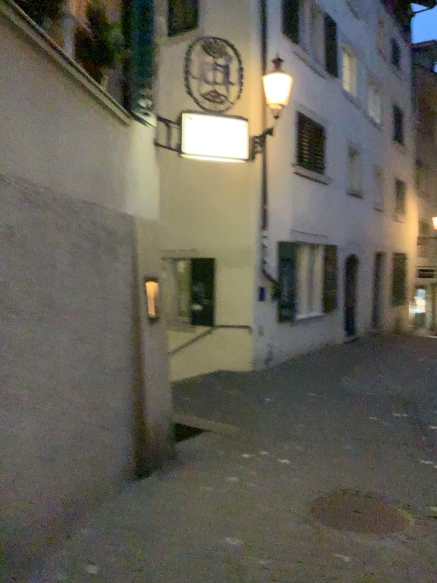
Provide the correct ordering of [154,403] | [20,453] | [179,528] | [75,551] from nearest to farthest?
[20,453] → [75,551] → [179,528] → [154,403]

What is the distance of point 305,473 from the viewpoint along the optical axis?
14.5 feet

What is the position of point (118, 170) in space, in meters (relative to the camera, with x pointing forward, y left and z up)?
(3.58, 0.73, 0.84)

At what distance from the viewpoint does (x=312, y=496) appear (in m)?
3.78

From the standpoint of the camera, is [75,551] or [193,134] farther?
[193,134]

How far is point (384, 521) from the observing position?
335cm

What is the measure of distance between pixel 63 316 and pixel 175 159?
99.3 inches

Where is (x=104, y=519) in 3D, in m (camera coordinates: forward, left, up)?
(3.10, 0.72, -1.49)

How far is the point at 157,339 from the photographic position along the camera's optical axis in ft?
14.4

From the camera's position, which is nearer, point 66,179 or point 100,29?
point 66,179

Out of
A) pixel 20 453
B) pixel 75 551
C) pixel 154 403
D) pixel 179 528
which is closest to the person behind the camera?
pixel 20 453

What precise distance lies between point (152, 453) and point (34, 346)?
2262 mm

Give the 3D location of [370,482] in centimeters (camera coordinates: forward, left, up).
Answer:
(424, -134, -172)

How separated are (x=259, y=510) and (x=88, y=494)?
120cm

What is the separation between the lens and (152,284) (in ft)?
14.4

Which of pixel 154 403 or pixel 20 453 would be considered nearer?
pixel 20 453

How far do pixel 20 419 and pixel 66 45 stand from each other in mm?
1865

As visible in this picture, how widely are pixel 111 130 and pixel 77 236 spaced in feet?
3.17

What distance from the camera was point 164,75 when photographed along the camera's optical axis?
4250 mm

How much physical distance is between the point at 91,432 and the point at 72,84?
84.4 inches

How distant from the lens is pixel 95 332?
10.7 feet

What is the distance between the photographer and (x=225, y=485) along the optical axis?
397 centimetres

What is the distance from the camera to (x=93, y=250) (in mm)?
3211
